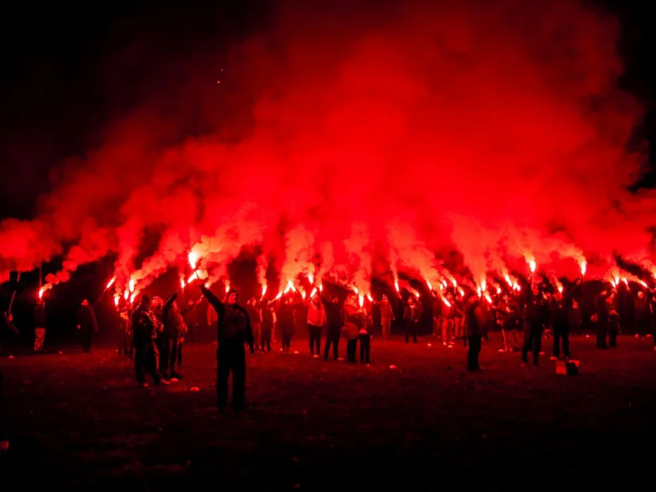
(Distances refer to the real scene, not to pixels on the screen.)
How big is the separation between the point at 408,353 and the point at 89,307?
12.4m

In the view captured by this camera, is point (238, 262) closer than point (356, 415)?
No

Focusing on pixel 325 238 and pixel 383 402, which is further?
pixel 325 238

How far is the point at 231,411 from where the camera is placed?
784 centimetres

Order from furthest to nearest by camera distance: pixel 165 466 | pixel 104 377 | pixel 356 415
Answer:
pixel 104 377, pixel 356 415, pixel 165 466

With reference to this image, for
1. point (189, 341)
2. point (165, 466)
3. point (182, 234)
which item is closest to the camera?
point (165, 466)

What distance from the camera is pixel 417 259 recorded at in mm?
32638

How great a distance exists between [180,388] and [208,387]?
0.58 meters

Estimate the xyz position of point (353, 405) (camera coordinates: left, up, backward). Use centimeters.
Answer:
(-45, -280, -814)

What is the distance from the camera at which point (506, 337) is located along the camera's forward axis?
54.2 ft

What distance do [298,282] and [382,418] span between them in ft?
76.2

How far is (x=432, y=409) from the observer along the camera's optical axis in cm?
768

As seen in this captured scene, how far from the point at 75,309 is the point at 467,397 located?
27761 mm

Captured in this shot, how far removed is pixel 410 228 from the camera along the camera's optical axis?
1250 inches

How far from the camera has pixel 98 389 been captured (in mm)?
10183

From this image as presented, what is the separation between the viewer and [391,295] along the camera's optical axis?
33170 mm

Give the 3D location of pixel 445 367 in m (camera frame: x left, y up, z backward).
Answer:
(-3.19, -3.32, -12.52)

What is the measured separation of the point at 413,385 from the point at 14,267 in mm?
25891

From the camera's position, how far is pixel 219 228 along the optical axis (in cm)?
2713

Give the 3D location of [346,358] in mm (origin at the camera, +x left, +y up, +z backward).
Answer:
(-594, -3649, -15035)

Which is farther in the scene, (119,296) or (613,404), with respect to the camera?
(119,296)

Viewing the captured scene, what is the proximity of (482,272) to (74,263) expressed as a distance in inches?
981

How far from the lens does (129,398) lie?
29.9 feet
